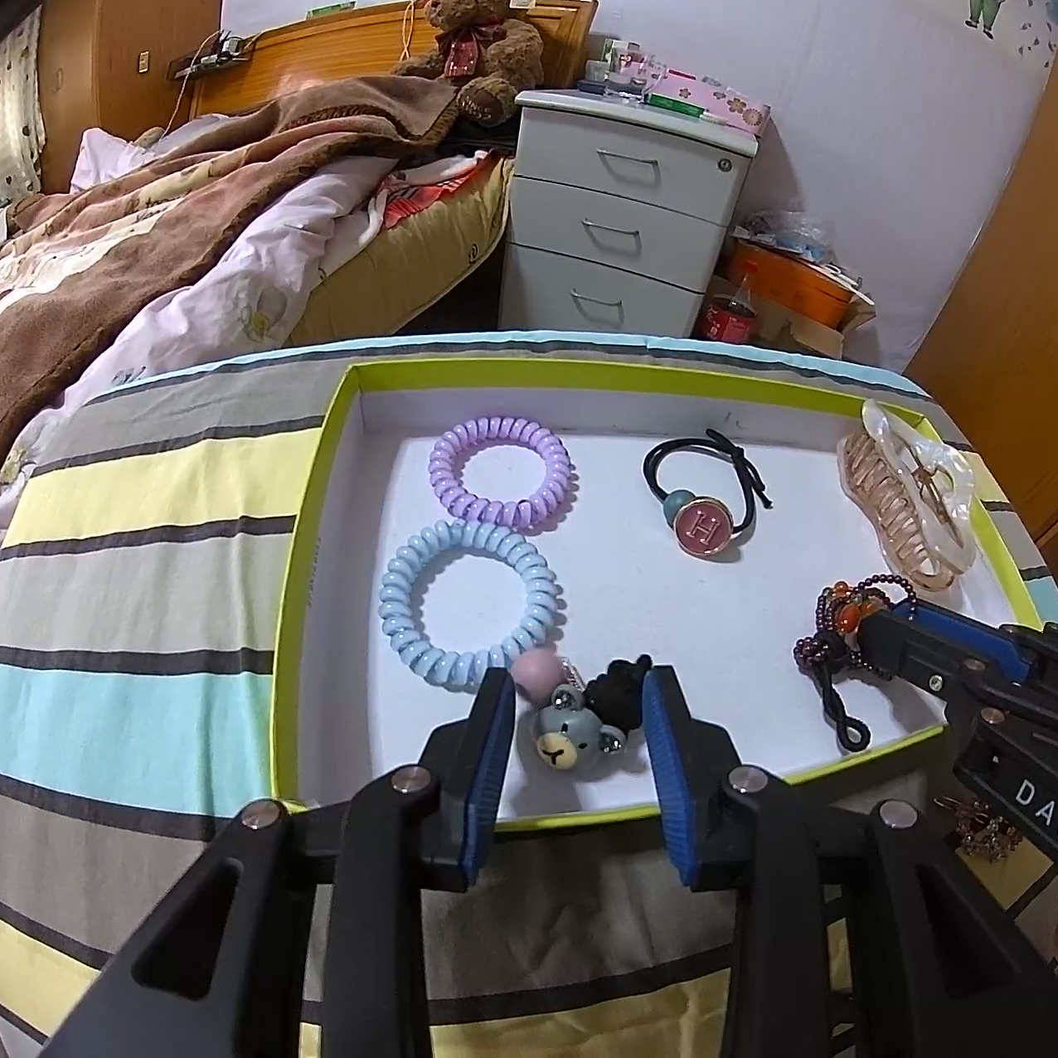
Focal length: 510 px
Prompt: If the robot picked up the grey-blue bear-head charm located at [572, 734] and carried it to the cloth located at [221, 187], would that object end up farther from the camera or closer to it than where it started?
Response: farther

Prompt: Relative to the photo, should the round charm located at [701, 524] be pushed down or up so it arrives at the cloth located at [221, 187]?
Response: up

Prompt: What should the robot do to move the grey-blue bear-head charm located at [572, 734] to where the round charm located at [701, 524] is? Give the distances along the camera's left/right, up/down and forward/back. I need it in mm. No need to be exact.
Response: 43 millimetres right, 53 millimetres up, 51 millimetres forward

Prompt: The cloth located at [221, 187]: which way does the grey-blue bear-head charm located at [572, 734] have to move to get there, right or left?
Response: left

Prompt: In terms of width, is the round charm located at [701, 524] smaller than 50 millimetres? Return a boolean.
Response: true

